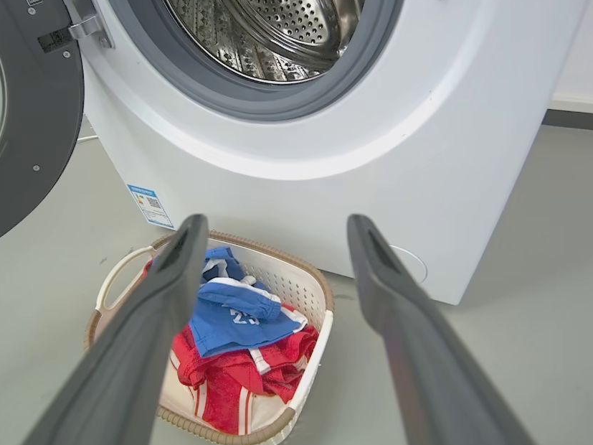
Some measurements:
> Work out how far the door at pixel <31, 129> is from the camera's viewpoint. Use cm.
About 40.7 centimeters.
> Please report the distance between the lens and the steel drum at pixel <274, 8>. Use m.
Roughly 0.691 meters from the viewpoint.
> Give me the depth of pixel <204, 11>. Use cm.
Looks like 65.7 centimeters.
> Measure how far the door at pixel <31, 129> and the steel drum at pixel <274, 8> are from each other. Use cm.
Looks like 51.0 centimeters.
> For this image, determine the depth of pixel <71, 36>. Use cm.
It's 40.3 centimeters away.
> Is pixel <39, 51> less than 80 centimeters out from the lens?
Yes.
